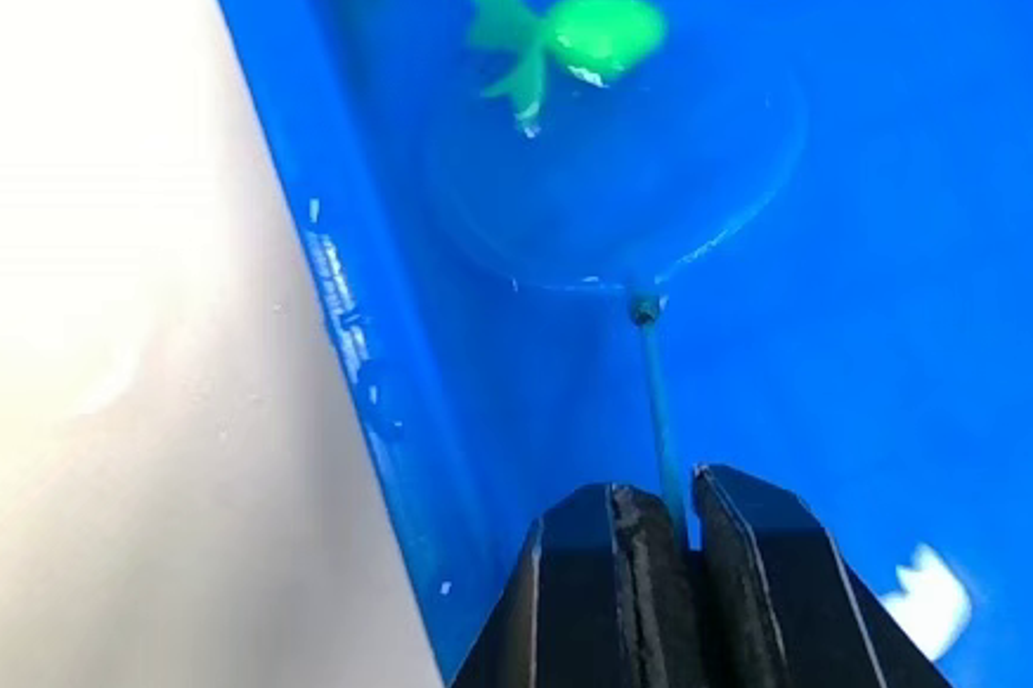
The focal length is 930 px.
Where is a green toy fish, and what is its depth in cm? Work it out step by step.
Position in the image: (596, 34)
Endpoints: (530, 135), (558, 1)
Apparent size = sqrt((558 - 530)^2 + (135 - 1)^2) = 137 px
Real size: about 2.5 cm
Distance from the camera = focal length * real size / apparent size = 930 * 2.5 / 137 = 17.0 cm
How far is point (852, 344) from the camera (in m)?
0.169
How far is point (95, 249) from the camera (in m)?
0.185
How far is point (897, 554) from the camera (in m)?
0.163
